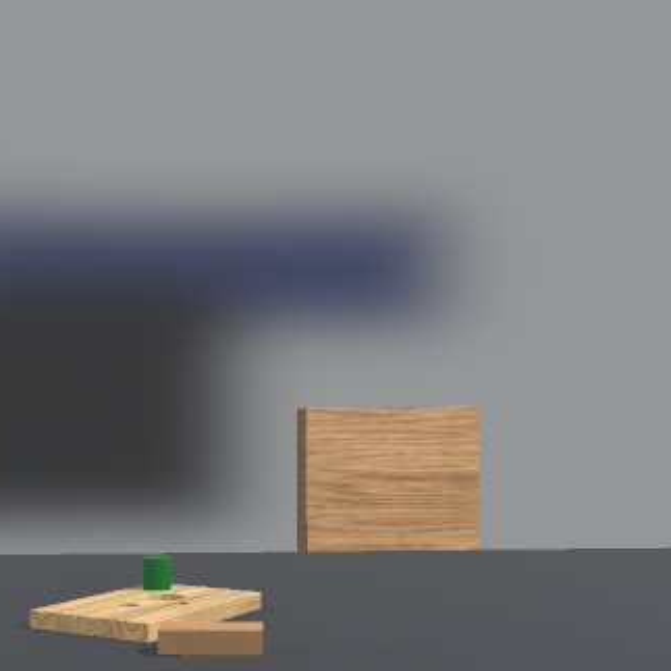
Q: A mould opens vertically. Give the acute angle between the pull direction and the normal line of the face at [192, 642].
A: 90 deg
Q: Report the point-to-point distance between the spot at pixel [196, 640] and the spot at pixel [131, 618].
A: 2.8 inches
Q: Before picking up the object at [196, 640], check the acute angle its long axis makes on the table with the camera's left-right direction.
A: 3 deg
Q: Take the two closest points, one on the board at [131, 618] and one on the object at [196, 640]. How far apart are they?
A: 0.6 inches
